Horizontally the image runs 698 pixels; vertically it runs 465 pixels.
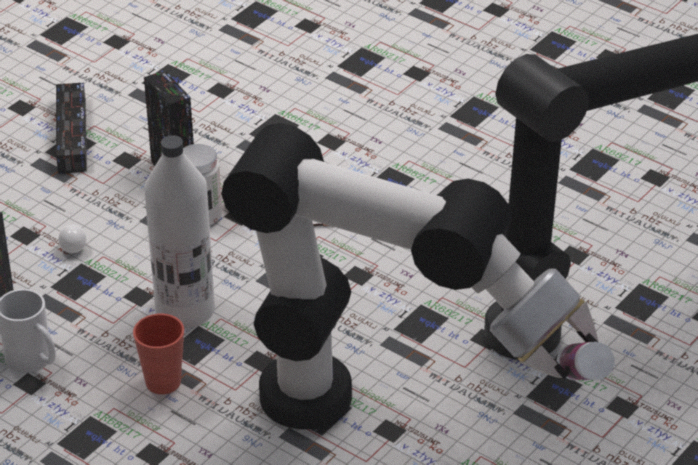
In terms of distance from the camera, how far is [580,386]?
3154mm

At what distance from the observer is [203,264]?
319.9 centimetres

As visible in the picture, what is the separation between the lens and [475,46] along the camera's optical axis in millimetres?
3788

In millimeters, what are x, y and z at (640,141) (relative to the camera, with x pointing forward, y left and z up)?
(3584, -468, 147)

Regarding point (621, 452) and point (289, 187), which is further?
point (621, 452)

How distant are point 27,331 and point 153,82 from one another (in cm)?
49.9

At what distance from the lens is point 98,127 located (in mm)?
3628

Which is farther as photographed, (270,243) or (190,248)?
(190,248)

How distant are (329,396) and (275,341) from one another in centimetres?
13.6

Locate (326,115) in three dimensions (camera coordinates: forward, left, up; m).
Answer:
(3.646, 0.037, 0.192)

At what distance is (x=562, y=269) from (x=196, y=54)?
0.930 meters

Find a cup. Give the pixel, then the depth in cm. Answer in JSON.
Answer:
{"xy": [160, 352], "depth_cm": 308.6}

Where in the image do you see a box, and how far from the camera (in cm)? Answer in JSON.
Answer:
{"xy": [70, 128], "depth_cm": 356.7}

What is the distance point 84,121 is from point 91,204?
17.5 centimetres

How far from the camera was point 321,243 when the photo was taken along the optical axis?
3400 mm

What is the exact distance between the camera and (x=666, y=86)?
120.86 inches

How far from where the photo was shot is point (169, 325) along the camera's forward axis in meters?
3.139

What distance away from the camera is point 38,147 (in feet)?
11.774
